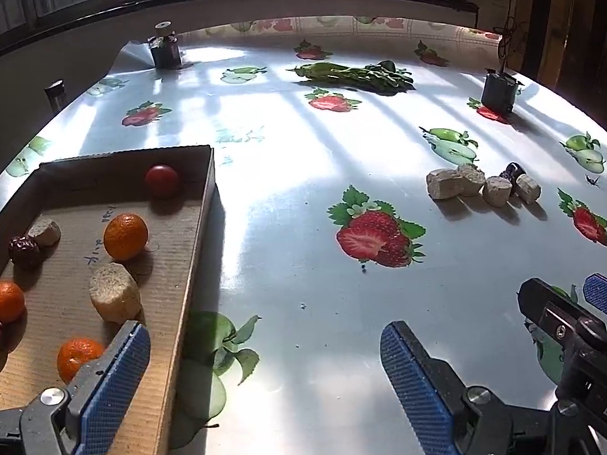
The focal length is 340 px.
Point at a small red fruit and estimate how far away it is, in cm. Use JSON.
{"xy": [161, 180], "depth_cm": 28.6}
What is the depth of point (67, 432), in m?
0.06
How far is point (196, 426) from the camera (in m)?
0.16
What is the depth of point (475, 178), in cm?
27.4
